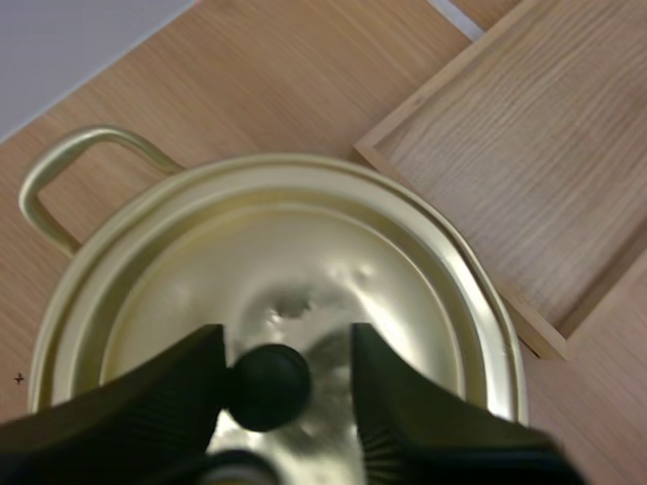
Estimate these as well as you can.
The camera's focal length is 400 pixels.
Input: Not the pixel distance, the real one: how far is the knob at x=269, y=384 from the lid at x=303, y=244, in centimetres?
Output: 5.8 cm
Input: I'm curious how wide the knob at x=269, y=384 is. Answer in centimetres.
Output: 2.5 cm
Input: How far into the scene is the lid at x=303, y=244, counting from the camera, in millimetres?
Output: 157 mm
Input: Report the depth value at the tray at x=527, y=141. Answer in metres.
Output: 0.242 m
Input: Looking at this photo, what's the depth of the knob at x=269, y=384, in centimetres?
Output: 11.9 cm
